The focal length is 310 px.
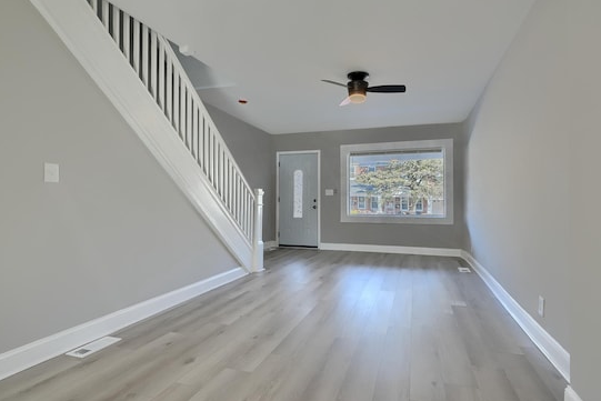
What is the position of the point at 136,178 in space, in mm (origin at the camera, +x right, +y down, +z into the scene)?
(-1375, -188, 2677)

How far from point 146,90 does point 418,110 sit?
4.00 metres

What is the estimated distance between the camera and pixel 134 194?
267 cm

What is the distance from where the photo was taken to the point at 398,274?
4.24m

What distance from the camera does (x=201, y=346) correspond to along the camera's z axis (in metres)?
2.22

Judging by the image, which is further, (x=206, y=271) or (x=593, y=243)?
(x=206, y=271)

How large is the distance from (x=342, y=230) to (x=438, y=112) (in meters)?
2.89

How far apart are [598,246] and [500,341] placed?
133 centimetres

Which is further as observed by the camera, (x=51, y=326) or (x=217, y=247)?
(x=217, y=247)

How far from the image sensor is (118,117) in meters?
2.53

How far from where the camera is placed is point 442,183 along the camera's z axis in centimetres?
582

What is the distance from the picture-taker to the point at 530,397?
1.54 meters

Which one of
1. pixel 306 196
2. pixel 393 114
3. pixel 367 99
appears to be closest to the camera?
pixel 367 99

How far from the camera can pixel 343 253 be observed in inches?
238

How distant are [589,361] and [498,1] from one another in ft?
7.65

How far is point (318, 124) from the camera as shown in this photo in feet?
19.8

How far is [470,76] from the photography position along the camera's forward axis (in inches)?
138

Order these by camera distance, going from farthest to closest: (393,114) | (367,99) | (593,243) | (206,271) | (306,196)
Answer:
(306,196) → (393,114) → (367,99) → (206,271) → (593,243)

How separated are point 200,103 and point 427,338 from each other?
309 centimetres

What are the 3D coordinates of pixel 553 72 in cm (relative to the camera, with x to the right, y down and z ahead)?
(157, -79, 184)

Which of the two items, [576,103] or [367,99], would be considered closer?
[576,103]

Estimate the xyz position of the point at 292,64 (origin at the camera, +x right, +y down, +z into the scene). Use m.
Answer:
(-0.08, -1.48, 3.37)

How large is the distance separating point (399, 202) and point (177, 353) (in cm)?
499
